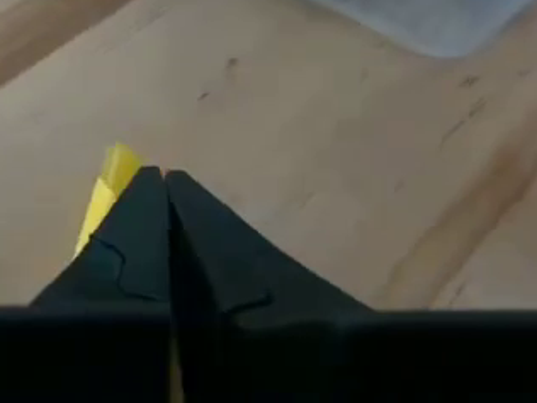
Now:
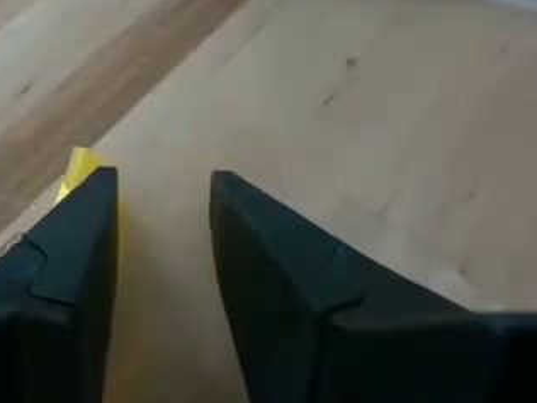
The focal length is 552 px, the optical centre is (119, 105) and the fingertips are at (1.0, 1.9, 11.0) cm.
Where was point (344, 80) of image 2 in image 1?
[224, 78]
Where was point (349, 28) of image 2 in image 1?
[240, 30]
